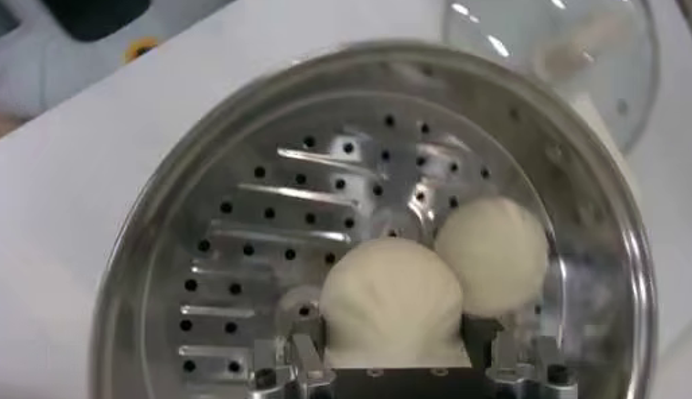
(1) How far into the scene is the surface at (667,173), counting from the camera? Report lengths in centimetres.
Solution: 52
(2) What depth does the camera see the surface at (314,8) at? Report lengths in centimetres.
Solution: 44
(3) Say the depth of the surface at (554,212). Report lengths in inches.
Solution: 12
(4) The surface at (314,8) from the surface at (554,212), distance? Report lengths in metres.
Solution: 0.29
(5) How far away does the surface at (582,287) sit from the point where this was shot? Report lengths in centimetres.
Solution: 29
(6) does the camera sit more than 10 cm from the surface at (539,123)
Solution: yes
